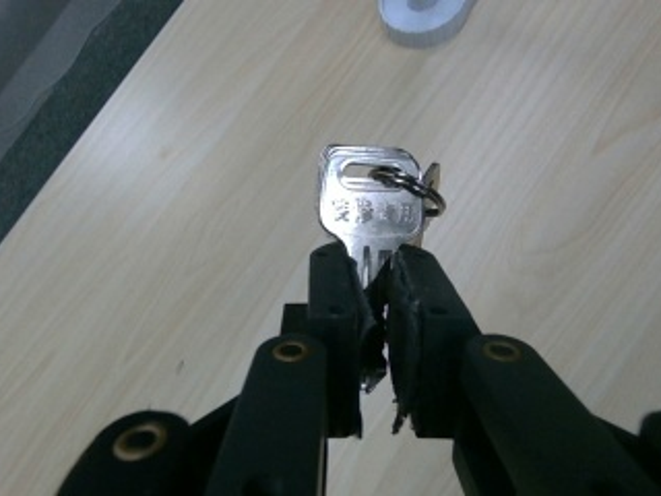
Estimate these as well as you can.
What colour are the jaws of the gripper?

The jaws of the gripper are black.

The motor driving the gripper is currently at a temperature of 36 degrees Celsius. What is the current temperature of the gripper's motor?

36 degrees Celsius

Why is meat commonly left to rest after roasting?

Resting allows the juices to redistribute, so that less liquid is lost when the meat is carved.

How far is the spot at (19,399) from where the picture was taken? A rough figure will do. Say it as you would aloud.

thirty-two centimetres

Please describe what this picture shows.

A black gripper holds a silver key attached to a metal ring above a light wood-grain surface.

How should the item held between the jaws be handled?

It should be gripped firmly by its flat faces, without bending or twisting it.

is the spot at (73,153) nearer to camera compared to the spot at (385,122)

no

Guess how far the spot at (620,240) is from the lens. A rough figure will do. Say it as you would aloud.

twenty-four centimetres

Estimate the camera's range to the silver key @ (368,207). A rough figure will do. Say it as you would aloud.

twelve centimetres

